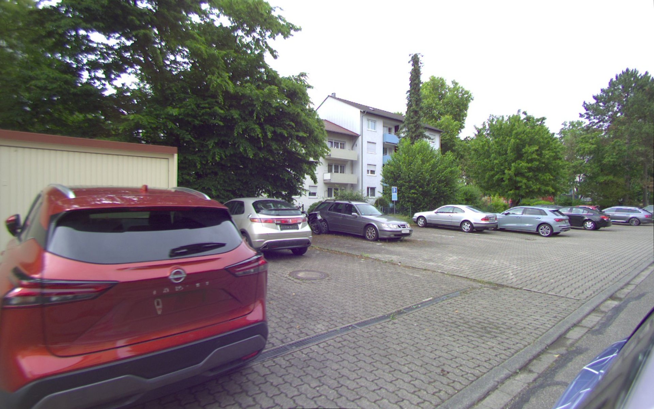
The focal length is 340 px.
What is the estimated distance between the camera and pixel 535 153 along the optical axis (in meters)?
29.8

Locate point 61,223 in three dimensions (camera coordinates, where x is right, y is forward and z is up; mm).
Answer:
(-1633, 2114, -134)

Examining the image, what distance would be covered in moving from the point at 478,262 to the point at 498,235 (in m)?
8.34

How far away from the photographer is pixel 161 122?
10303mm

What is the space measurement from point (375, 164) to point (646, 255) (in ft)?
112

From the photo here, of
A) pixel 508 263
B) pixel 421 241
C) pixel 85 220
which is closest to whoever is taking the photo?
pixel 85 220

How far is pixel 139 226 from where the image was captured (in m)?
2.34

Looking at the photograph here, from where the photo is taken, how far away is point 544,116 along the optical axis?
30.5 meters

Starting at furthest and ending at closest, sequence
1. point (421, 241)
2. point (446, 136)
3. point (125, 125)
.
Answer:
point (446, 136) > point (421, 241) > point (125, 125)

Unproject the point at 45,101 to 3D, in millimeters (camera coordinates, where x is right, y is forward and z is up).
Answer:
(-8456, 10330, 2909)

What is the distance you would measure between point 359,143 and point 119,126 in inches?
1355

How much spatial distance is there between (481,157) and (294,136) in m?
26.7

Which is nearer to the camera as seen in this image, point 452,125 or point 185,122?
point 185,122

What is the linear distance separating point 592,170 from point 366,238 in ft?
118

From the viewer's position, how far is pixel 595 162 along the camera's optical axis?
37.9m

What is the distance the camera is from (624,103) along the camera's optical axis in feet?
116

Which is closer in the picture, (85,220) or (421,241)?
(85,220)

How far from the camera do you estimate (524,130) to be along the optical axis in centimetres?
3112

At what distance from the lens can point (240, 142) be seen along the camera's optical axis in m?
11.6

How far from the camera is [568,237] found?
51.3 ft

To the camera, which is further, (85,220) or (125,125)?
(125,125)

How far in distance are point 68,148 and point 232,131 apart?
5.86 metres

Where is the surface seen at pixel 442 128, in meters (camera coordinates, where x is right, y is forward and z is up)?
(20.60, 57.86, 11.91)
